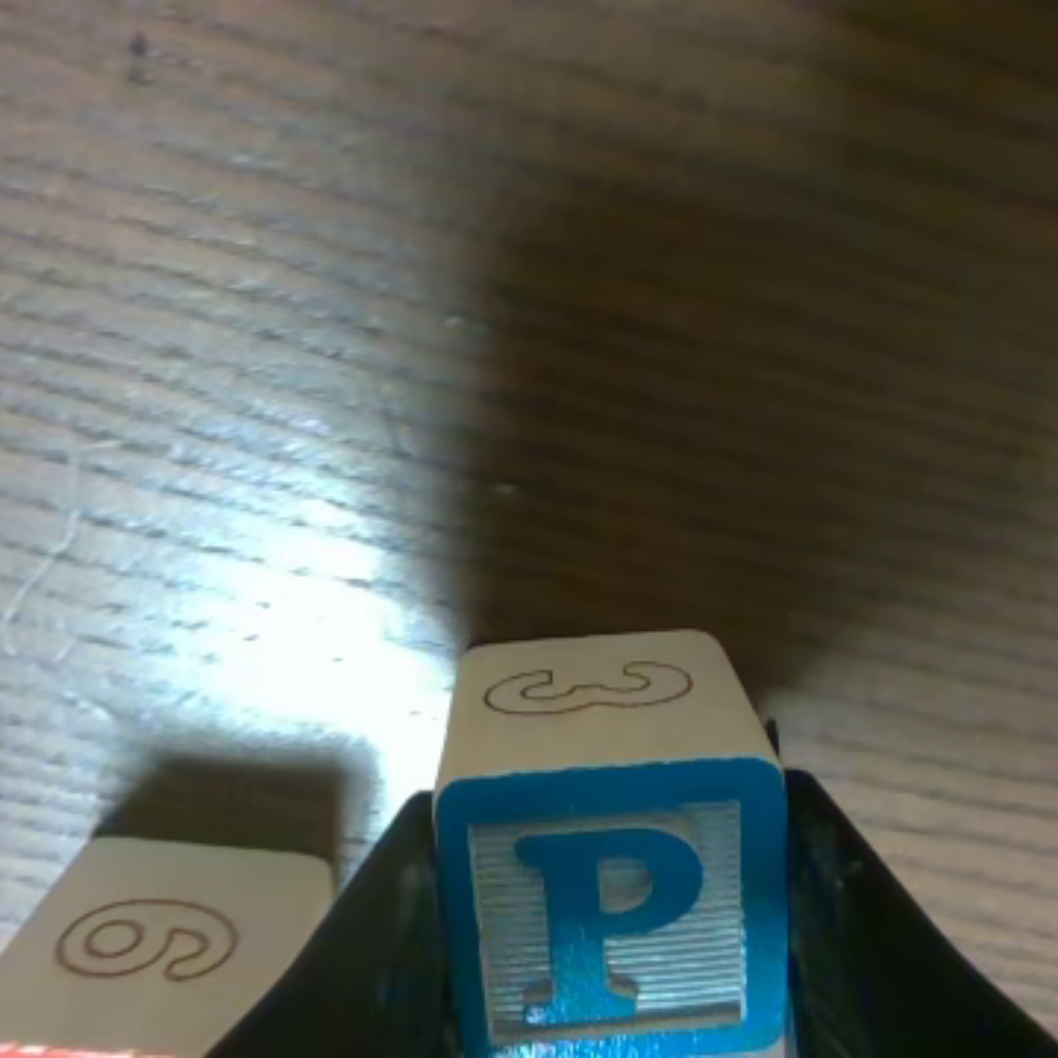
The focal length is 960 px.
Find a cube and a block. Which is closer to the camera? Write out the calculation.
Cube: at (160, 941), depth ≈ 9.9 cm
Block: at (609, 783), depth ≈ 7.8 cm
Depths: 7.8 < 9.9
Answer: block
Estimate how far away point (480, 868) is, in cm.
7.7
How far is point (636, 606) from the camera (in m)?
0.106
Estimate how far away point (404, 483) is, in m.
0.101
